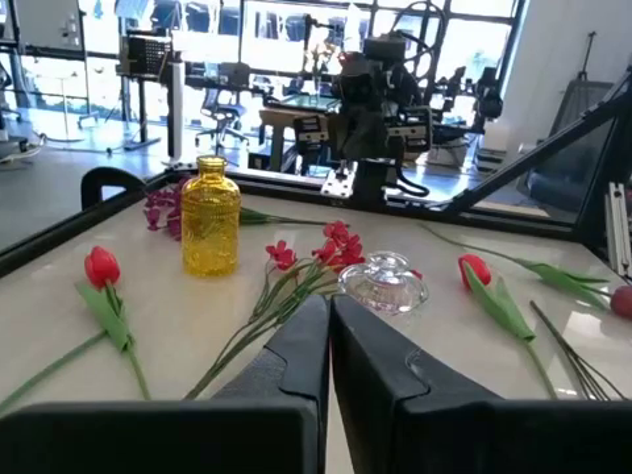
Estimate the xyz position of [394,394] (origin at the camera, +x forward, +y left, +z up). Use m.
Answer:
(0.061, -0.011, -0.022)

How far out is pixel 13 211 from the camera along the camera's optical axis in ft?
8.171

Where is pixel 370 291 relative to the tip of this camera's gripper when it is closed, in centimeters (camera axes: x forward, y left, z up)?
(21.6, -3.8, -2.1)

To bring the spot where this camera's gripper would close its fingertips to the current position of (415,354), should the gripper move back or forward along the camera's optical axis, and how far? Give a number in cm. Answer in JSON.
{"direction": "back", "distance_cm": 3.6}

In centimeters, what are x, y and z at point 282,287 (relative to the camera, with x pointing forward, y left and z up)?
(45.7, 3.7, -5.4)

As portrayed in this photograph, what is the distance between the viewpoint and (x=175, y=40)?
10.866 feet

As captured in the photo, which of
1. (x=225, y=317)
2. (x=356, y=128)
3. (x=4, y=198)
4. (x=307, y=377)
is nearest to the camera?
(x=307, y=377)

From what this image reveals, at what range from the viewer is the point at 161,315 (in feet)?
1.293

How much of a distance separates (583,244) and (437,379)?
780mm

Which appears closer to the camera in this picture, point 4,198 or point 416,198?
point 416,198

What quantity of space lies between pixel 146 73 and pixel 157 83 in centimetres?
13.2

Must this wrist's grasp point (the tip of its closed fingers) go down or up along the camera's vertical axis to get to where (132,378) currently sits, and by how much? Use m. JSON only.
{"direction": "down", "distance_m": 0.088}

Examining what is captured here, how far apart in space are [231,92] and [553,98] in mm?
2579

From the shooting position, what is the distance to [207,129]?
3.811m

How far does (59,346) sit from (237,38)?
12.614 ft

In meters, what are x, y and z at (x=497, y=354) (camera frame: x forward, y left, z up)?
(0.408, -0.169, -0.111)

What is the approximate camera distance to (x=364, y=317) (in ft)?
0.298

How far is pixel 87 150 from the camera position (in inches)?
148.28

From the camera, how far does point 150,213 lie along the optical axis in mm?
552

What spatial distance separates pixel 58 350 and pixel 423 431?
362 mm

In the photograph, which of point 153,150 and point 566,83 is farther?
point 153,150

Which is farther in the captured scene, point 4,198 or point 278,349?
point 4,198

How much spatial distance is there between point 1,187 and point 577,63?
4300 millimetres

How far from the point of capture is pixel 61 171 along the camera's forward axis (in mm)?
3291

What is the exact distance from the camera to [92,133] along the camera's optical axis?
3883 mm

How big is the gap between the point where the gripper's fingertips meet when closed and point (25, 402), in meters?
0.280

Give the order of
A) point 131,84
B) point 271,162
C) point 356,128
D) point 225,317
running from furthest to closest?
point 131,84 → point 271,162 → point 356,128 → point 225,317
